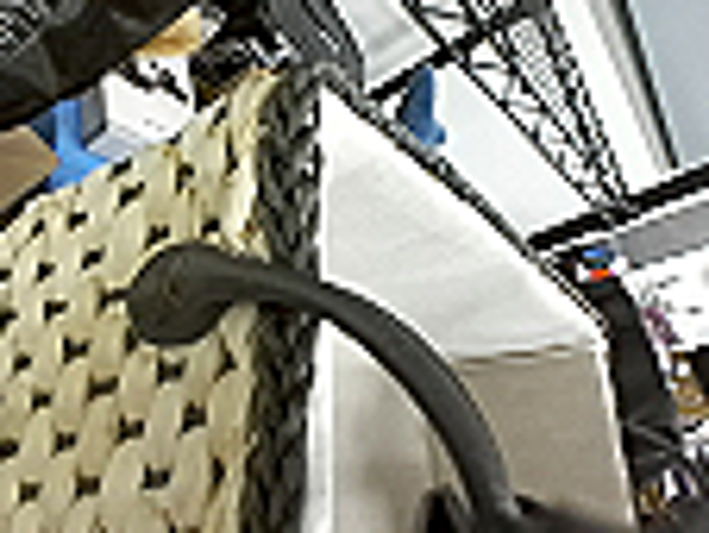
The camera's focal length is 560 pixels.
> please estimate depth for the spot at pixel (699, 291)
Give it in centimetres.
about 247.1 cm
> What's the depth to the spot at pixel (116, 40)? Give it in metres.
about 0.348 m
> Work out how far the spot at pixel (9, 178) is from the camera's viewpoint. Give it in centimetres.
about 40.3 cm
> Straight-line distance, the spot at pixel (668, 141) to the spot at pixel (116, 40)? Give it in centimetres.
about 115.7 cm
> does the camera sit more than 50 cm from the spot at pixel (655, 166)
yes
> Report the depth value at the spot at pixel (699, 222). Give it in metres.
about 1.798 m
